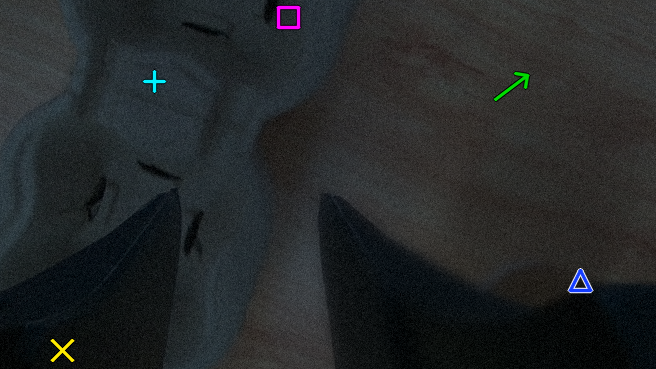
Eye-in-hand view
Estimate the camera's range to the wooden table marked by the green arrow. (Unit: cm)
roughly 29.5 centimeters
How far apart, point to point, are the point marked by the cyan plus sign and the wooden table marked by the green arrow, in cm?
roughly 20.8 centimeters
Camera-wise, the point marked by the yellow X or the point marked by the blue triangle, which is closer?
the point marked by the yellow X
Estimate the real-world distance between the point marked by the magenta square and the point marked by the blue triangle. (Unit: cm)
roughly 22.4 centimeters
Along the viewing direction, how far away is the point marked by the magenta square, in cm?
roughly 19.1 centimeters
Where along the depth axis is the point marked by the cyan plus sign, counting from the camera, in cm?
roughly 17.5 centimeters
